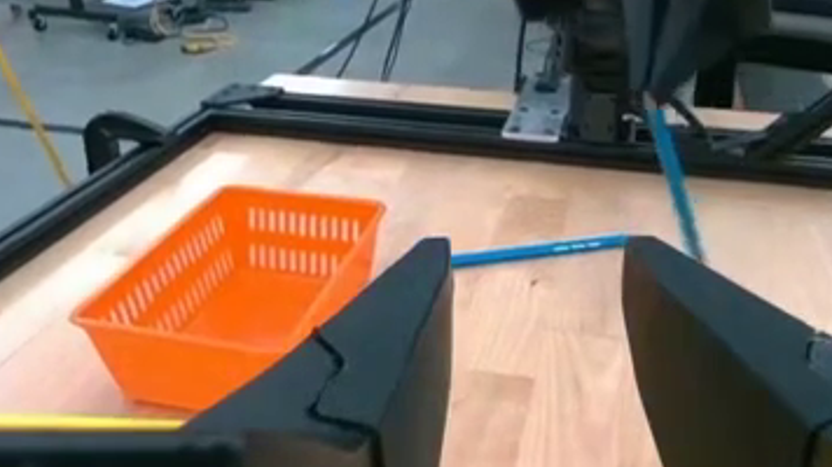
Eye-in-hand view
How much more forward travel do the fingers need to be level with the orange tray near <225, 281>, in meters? 0.320 m.
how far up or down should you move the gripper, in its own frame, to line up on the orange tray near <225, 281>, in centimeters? Down by 18.8 cm.
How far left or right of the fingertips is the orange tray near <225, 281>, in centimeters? Left by 16.9 cm.
